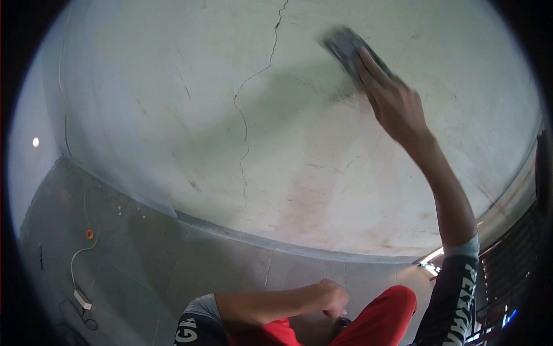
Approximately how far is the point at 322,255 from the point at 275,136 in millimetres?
656

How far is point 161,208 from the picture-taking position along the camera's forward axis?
26.58 inches

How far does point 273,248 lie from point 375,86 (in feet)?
2.46

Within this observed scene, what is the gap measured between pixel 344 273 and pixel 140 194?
1.07 meters

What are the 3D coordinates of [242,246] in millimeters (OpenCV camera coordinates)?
(-169, 328, 752)

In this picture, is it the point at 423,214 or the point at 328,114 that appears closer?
the point at 328,114

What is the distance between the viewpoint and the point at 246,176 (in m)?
0.47

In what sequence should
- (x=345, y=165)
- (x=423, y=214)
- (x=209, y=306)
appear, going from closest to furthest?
(x=209, y=306)
(x=345, y=165)
(x=423, y=214)

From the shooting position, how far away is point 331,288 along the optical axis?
0.27 metres

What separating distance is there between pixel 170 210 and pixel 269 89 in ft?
2.26

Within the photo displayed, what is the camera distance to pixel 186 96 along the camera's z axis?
0.32 metres

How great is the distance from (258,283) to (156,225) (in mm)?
549

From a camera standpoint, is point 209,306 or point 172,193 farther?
point 172,193

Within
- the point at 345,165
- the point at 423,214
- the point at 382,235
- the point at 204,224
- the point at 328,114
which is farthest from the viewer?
the point at 204,224

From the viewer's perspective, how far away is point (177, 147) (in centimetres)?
42.2

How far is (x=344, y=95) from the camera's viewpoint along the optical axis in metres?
0.29

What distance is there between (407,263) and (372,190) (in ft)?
3.00

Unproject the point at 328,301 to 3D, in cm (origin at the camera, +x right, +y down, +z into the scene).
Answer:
(9.0, 23.3, 25.4)

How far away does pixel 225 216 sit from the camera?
632 millimetres

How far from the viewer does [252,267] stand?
0.69m

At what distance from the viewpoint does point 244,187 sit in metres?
0.50

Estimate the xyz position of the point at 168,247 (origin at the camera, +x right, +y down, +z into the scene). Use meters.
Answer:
(-0.500, 0.327, 0.638)

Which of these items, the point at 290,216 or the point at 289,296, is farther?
the point at 290,216
